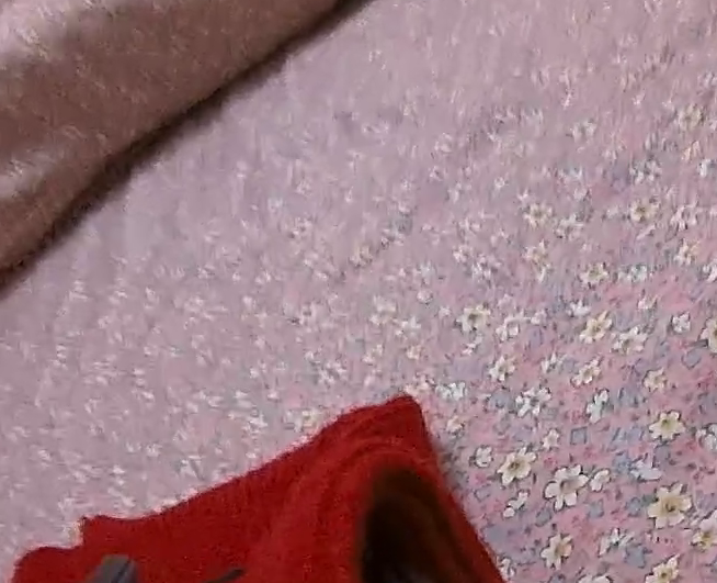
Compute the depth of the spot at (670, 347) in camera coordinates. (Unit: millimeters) 227mm.
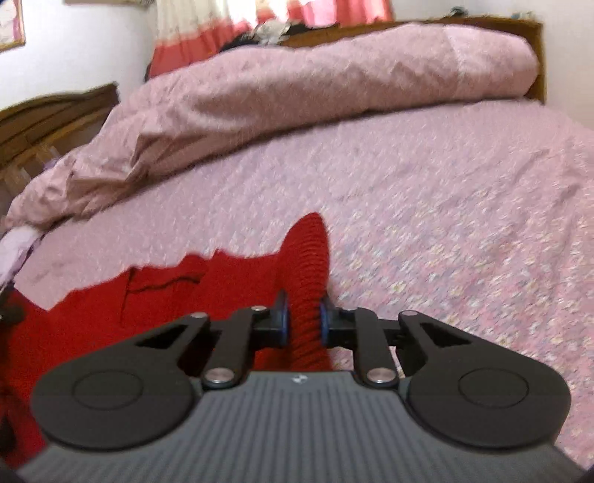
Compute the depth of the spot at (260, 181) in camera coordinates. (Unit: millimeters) 427mm.
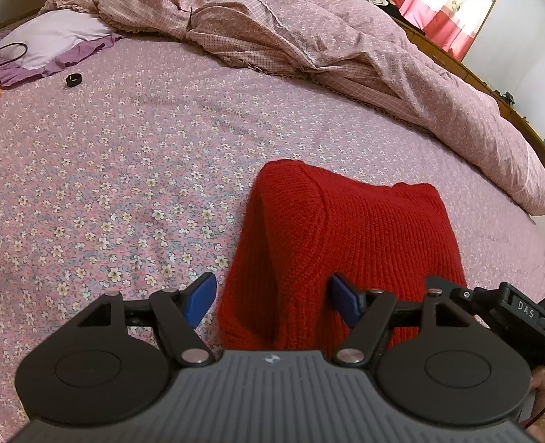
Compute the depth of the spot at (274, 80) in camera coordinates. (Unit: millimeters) 496mm.
